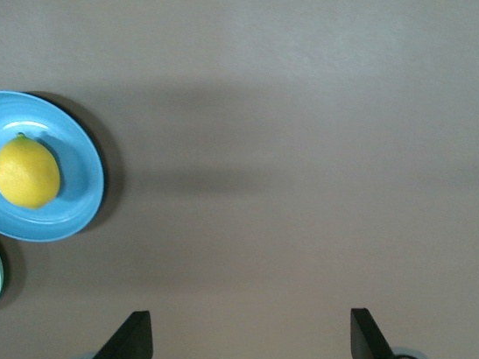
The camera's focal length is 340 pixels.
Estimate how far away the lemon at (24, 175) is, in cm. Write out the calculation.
Actual size ≈ 7.2 cm
Edges: (4, 196), (49, 151)
Size in the image = √((49 - 4)² + (196 - 151)²) = 64 px
Distance = focal length × actual size / size in the image = 340 × 7.2 / 64 = 38.2 cm
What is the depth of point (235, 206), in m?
0.476
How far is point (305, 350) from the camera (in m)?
0.566
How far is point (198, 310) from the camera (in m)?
0.534
